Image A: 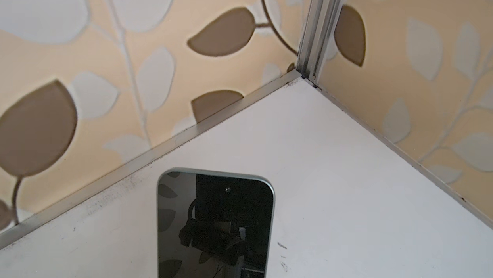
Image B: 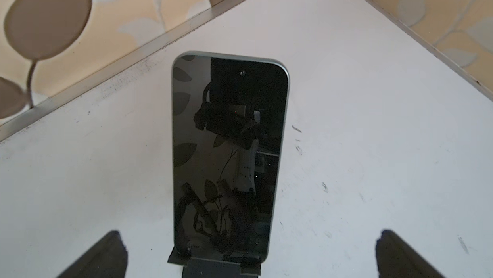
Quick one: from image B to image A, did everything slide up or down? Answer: Down
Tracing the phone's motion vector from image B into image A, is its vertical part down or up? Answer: Down
